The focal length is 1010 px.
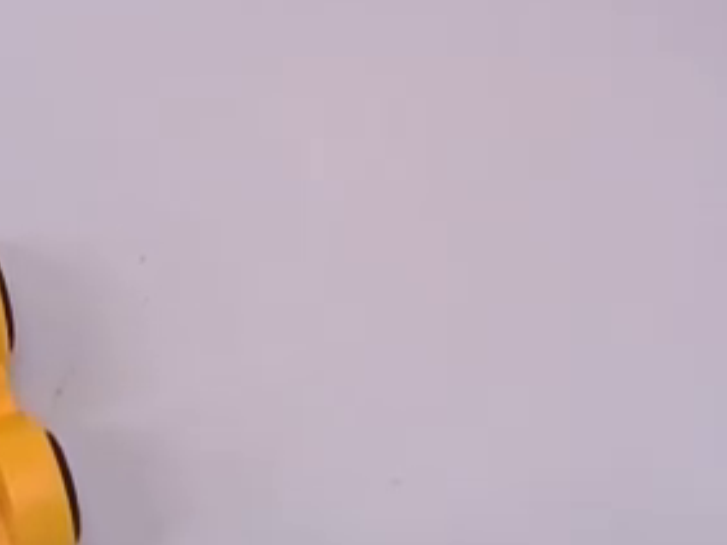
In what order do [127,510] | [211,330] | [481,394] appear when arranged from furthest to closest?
1. [481,394]
2. [211,330]
3. [127,510]

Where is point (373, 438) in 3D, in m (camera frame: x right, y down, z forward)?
(0.002, 0.044, 0.278)

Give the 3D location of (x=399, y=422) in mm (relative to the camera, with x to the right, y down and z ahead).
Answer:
(10, 40, 283)

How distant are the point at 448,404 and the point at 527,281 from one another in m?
0.06

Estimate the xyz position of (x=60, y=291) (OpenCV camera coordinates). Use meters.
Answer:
(-0.079, 0.005, 0.264)

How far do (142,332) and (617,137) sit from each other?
197 mm

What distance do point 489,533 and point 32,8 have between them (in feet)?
0.67

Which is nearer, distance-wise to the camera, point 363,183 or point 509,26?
point 363,183

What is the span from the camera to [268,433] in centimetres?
26.8

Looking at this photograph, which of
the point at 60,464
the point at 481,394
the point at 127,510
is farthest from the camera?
the point at 481,394

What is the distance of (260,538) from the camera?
25.4 centimetres

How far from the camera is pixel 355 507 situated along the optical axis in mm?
267

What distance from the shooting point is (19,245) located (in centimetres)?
26.5

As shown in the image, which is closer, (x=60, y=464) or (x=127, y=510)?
(x=60, y=464)

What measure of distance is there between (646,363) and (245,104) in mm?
151

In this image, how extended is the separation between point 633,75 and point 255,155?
170 mm

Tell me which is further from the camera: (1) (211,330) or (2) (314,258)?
(2) (314,258)

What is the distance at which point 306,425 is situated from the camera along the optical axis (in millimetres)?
272

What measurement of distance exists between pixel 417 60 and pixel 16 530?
0.704 feet

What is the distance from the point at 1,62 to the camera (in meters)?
0.29

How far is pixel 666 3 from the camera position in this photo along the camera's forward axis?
43.0 cm

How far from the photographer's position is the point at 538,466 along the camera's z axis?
0.29 m

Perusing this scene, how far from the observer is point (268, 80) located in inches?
12.76
